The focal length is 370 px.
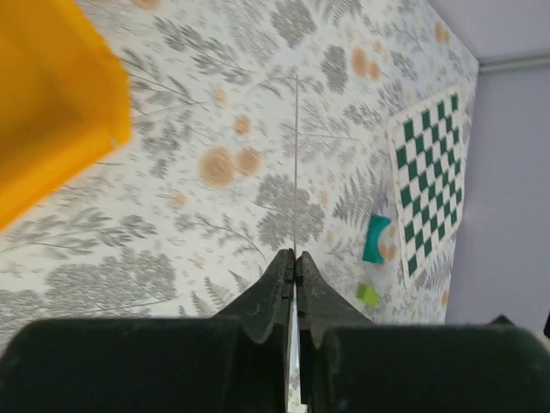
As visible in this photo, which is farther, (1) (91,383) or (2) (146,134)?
(2) (146,134)

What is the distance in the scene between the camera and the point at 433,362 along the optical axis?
0.099ft

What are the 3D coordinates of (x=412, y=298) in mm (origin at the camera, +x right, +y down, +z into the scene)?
(283, 188, 737)

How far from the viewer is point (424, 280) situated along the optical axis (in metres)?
0.765

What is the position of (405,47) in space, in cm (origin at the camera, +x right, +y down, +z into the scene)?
(22.0, -26.7, 60.9)

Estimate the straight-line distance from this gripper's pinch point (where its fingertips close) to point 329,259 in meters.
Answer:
0.381

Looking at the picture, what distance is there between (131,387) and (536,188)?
97.3 centimetres

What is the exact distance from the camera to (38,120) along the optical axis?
0.858 ft

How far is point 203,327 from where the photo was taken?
3.4 cm

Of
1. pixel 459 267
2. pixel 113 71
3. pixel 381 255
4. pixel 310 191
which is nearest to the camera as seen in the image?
pixel 113 71

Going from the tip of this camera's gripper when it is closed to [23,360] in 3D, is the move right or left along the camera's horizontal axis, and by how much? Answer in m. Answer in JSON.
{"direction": "left", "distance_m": 0.029}

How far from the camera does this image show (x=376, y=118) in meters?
0.568

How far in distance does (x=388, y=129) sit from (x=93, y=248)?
18.67 inches

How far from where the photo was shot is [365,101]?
1.783 ft

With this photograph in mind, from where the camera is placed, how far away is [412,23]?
61.9cm

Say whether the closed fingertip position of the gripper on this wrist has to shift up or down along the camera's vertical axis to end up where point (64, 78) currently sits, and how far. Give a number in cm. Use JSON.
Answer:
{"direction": "up", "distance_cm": 10.6}

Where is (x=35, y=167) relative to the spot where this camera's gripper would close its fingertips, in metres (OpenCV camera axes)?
(-0.151, -0.044, 0.081)

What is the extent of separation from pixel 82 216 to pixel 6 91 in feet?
0.315

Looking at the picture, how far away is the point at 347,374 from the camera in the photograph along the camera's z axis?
0.101ft

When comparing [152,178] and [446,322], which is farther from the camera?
[446,322]

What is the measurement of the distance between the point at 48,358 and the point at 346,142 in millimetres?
515

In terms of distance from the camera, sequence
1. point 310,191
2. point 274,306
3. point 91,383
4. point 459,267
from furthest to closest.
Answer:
point 459,267 → point 310,191 → point 274,306 → point 91,383

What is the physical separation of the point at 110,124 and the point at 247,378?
9.69 inches

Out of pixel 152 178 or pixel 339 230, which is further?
pixel 339 230

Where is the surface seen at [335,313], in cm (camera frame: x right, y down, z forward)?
(1.4, 2.4, 8.1)

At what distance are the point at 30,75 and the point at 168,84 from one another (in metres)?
0.102

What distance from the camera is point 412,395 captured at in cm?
2.9
